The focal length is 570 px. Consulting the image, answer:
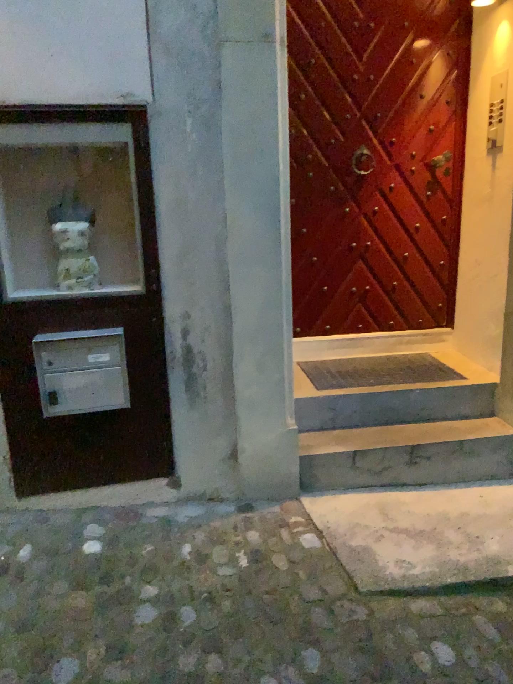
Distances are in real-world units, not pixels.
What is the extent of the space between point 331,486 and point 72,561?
115cm

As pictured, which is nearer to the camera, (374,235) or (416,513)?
(416,513)

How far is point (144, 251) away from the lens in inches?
87.0

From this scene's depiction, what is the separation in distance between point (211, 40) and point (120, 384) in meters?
1.34

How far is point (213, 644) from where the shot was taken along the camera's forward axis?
165cm

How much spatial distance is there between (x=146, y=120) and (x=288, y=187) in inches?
46.8

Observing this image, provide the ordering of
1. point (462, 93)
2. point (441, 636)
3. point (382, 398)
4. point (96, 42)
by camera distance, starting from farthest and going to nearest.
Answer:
point (462, 93) → point (382, 398) → point (96, 42) → point (441, 636)

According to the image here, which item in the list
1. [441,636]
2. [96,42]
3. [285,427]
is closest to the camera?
[441,636]

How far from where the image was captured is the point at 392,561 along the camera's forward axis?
2.10 meters

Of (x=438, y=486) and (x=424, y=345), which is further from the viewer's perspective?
(x=424, y=345)

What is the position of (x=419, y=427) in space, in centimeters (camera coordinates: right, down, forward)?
(78, 44, 271)

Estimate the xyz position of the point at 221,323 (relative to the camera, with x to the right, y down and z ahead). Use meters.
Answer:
(-0.14, -0.05, 2.32)

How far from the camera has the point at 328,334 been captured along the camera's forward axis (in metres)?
3.41

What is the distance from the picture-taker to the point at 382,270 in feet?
11.0

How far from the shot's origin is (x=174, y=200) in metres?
2.19

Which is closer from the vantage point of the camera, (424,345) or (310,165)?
(310,165)

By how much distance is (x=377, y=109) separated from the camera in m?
3.14

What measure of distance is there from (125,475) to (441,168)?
2.40m

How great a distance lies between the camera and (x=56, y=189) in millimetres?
2281

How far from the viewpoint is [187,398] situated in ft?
7.79

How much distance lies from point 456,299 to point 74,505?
7.60 feet

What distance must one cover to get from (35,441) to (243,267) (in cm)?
109

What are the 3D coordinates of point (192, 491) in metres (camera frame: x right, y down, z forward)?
(-0.27, 0.69, 2.47)
